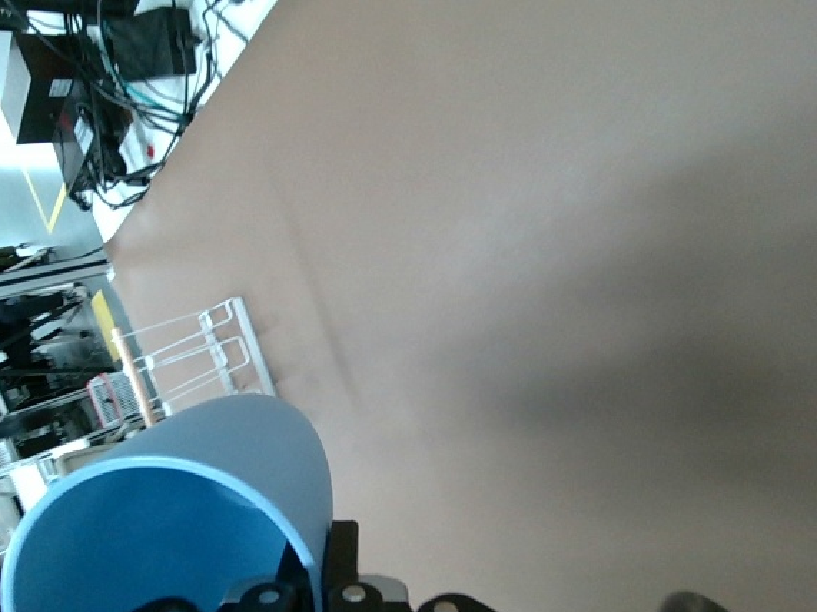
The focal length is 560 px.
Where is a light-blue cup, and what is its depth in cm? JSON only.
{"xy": [189, 511], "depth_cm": 21.3}
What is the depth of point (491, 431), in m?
0.559
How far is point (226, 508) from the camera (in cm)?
22.3
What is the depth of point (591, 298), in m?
0.441
